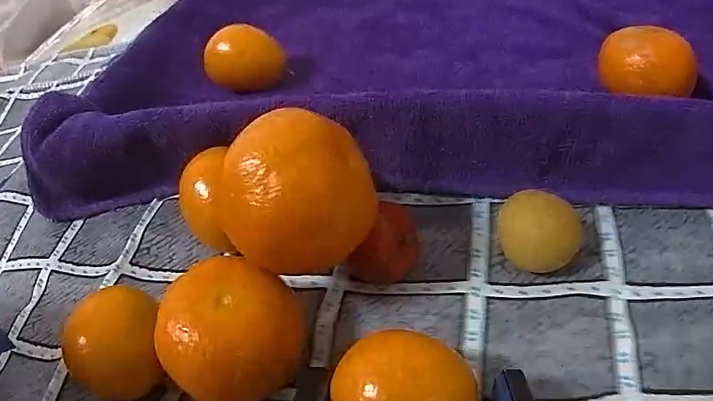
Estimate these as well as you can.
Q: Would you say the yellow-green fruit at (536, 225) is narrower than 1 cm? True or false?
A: false
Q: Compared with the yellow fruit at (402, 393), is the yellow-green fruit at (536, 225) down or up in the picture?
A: up
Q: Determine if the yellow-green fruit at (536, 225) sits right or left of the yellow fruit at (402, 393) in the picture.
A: right
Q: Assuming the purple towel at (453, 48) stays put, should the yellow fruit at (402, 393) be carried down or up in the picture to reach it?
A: up
